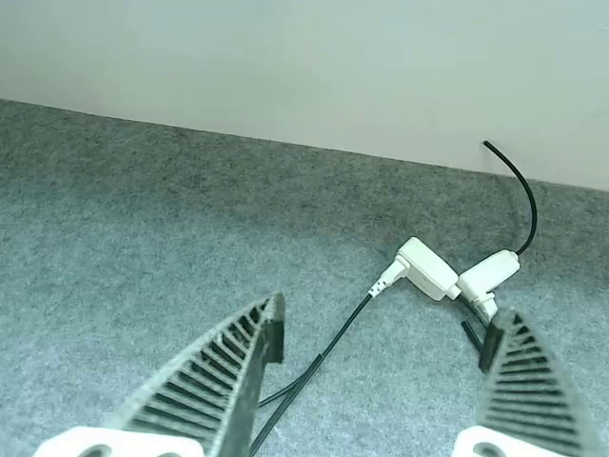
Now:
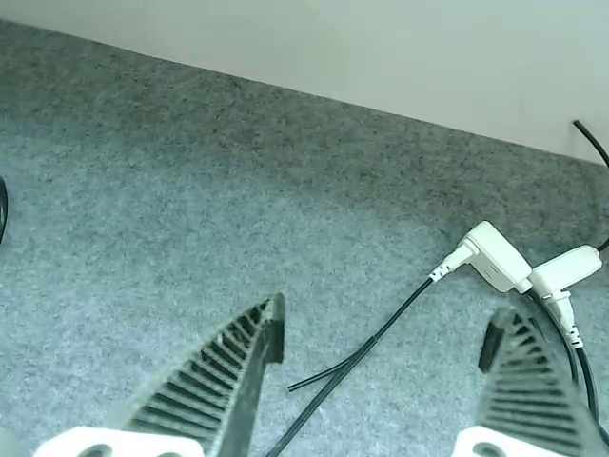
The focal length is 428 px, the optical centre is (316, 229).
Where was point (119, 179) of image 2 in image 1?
[74, 231]
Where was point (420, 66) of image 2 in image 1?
[342, 105]
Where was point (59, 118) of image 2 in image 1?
[15, 180]
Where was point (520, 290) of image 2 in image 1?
[452, 297]
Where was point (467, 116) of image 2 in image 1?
[392, 145]
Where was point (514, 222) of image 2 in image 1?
[443, 236]
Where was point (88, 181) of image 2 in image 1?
[45, 236]
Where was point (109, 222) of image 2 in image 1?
[66, 272]
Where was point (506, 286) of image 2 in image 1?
[438, 294]
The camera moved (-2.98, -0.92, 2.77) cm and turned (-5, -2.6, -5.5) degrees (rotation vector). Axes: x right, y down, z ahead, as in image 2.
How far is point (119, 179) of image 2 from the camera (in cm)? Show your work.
In image 1: (74, 231)
Lens distortion: small
Without the rotation = (74, 231) rotated by (5, 2.6, 5.5) degrees = (100, 172)
Disparity in x = 100 - 119 = -19 px
Pixels from centre = 100 - 316 = -216 px
Depth = (focal length · move right - pixels from centre · move ahead) / disparity = (428 · (-2.98) - (-216) · 2.77) / (-19) = (-1275.44 - (-598.32)) / (-19) = -677.12 / (-19) = 35.6 cm
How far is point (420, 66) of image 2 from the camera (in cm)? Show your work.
In image 1: (342, 105)
Lens distortion: small
Without the rotation = (342, 105) rotated by (5, 2.6, 5.5) degrees = (377, 67)
Disparity in x = 377 - 420 = -43 px
Pixels from centre = 377 - 316 = 61 px
Depth = (focal length · move right - pixels from centre · move ahead) / disparity = (428 · (-2.98) - 61 · 2.77) / (-43) = (-1275.44 - 168.97) / (-43) = -1444.41 / (-43) = 33.6 cm
